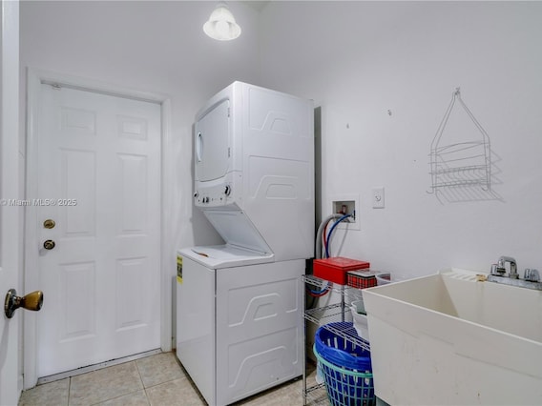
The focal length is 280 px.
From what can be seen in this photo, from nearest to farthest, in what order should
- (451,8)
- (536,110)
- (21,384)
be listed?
(536,110)
(451,8)
(21,384)

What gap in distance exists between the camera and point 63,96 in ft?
6.70

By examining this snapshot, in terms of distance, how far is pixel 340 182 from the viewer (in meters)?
2.05

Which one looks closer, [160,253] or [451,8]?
[451,8]

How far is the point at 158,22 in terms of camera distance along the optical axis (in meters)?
2.36

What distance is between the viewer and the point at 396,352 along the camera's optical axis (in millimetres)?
945

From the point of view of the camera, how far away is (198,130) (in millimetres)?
2283

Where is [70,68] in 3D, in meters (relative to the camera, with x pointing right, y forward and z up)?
(-1.49, 2.02, 1.00)

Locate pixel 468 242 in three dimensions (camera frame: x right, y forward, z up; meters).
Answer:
(0.94, 1.39, -0.19)

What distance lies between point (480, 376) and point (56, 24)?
9.77 ft

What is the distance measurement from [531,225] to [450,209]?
0.31 m

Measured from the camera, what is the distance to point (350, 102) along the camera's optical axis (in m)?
1.98

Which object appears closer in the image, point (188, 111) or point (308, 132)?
point (308, 132)

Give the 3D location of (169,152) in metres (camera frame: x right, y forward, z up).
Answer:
(-0.88, 2.38, 0.44)

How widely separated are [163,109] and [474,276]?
2.43 metres

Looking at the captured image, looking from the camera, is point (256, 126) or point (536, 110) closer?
point (536, 110)

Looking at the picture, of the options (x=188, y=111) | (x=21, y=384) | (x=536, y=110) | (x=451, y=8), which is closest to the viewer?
(x=536, y=110)

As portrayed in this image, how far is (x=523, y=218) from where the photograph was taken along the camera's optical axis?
1.23 m

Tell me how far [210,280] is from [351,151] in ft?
4.16

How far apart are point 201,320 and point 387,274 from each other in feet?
3.79

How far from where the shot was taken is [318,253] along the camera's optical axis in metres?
2.20

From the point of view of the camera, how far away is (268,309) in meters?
1.86

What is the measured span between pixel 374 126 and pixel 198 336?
176cm
